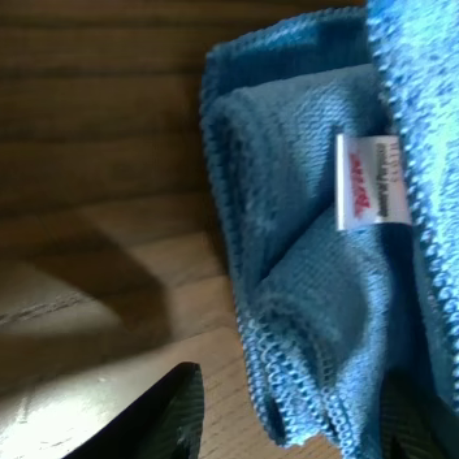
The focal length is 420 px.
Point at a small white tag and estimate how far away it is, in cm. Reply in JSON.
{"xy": [372, 203], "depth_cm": 9.8}
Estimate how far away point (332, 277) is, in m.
0.092
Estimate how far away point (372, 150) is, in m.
0.097
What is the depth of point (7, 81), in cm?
7.4
